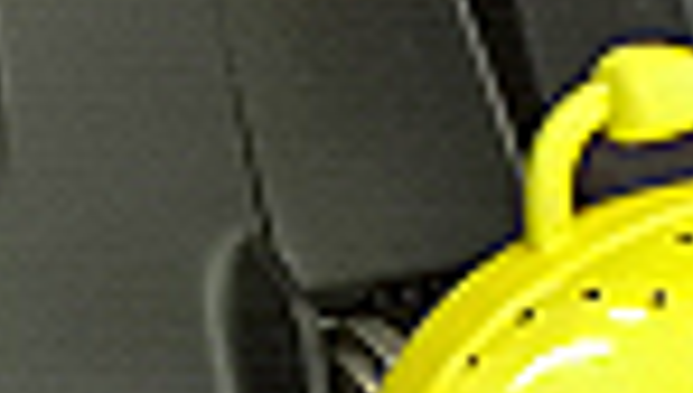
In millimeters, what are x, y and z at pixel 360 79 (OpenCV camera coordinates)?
(7, -72, 529)

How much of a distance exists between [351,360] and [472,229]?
0.560 feet

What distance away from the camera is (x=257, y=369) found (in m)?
0.414

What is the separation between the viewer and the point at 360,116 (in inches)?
20.51

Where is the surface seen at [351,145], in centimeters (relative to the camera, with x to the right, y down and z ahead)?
(0.1, -3.1, 51.3)

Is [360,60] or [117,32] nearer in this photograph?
[117,32]

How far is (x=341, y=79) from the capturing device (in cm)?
52.4

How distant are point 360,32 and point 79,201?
0.218 metres

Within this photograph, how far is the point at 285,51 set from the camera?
51.6 cm

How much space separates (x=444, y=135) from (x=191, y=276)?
19.6 centimetres

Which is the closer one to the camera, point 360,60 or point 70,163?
point 70,163

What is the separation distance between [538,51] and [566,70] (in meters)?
0.021

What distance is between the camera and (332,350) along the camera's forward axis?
0.391 meters

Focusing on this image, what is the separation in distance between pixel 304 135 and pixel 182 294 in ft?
0.439

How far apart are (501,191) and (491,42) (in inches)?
3.76

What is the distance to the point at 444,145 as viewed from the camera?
1.761ft

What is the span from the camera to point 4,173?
15.66 inches

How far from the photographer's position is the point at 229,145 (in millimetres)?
444

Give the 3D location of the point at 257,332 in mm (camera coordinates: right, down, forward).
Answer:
(-44, 67, 416)

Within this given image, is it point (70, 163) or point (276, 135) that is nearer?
point (70, 163)

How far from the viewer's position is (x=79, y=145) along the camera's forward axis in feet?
1.361
